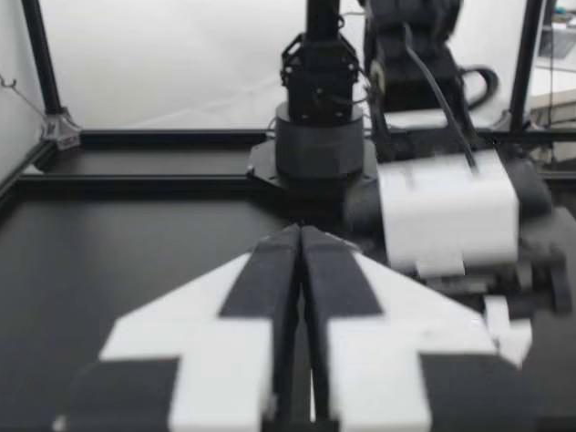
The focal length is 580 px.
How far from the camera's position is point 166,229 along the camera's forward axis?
68.8 centimetres

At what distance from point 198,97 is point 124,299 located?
0.501m

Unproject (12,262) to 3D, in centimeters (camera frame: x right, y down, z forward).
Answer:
(-29.8, 5.0, 63.9)

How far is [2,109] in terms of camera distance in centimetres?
78.2

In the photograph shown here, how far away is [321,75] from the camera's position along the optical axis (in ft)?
2.147

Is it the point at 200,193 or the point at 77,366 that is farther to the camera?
the point at 200,193

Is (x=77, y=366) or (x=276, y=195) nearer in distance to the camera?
(x=77, y=366)

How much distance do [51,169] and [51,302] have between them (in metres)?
0.321

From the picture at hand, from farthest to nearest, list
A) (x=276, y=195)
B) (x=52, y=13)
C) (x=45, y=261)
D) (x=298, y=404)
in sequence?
(x=52, y=13)
(x=276, y=195)
(x=45, y=261)
(x=298, y=404)

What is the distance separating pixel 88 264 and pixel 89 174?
19.6 centimetres

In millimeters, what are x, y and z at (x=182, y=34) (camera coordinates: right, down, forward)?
(-168, -290, 931)

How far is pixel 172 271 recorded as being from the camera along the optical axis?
613mm

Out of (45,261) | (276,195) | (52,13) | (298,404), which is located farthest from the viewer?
(52,13)

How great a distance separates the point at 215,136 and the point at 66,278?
1.203ft

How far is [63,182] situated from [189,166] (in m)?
0.168

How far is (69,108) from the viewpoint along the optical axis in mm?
935

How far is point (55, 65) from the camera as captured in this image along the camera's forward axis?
897mm

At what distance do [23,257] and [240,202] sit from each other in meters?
0.255

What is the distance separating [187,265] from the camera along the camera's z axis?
62.1cm

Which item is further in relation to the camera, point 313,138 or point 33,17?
point 33,17

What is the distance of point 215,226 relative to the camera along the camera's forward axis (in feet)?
2.259

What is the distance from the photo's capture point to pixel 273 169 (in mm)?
769

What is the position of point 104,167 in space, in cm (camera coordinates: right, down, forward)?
(-26.3, -7.0, 84.3)
